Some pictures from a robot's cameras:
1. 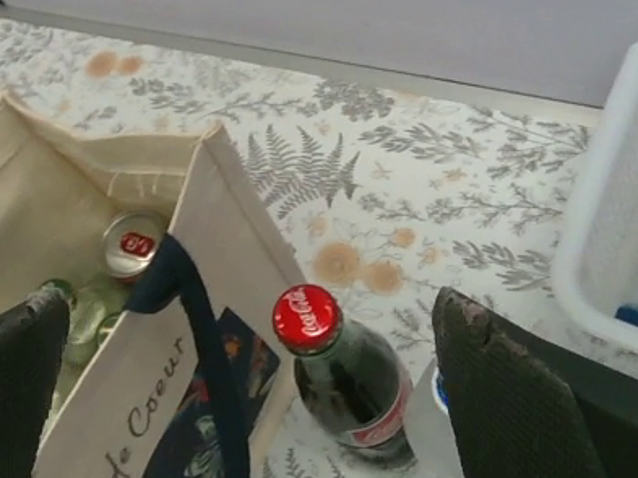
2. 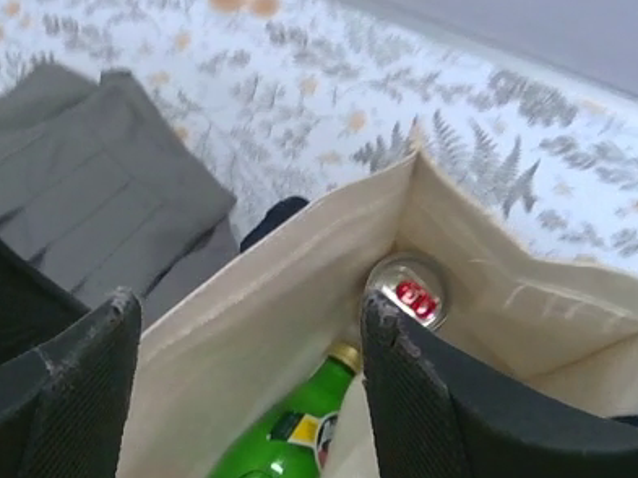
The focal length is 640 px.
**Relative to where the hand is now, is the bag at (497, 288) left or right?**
Right.

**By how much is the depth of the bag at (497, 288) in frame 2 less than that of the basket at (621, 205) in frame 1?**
10.4 cm.

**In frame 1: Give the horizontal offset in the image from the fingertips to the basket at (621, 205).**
Right 23.5 cm.

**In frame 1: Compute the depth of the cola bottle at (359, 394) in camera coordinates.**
About 30.1 cm.

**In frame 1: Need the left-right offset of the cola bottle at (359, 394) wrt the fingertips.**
Right 5.1 cm.

